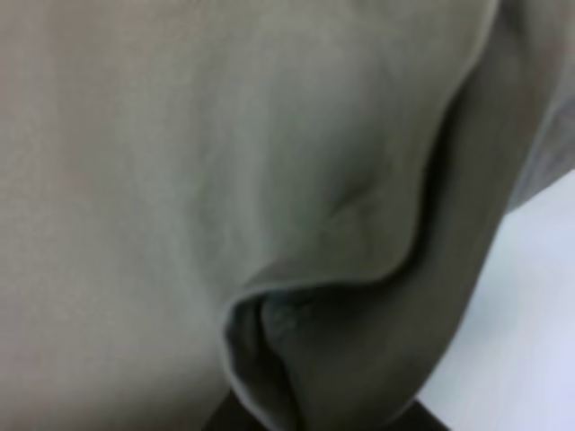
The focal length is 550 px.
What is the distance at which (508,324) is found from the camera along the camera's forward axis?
0.29 m

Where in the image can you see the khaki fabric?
[180, 136]

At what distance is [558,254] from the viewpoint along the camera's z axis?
0.951 feet

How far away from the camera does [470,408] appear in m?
0.31

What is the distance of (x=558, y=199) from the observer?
275 millimetres

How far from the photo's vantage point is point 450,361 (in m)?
0.29

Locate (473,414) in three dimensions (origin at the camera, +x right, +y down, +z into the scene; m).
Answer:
(0.103, 0.112, 0.312)

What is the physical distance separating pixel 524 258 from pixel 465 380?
74 millimetres

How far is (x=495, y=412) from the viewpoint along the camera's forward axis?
12.56 inches

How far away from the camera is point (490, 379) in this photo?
0.31m

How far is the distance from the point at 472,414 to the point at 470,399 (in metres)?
0.01

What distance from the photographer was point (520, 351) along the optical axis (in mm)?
306

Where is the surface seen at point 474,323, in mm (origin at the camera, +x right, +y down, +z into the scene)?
(96, 56, 287)
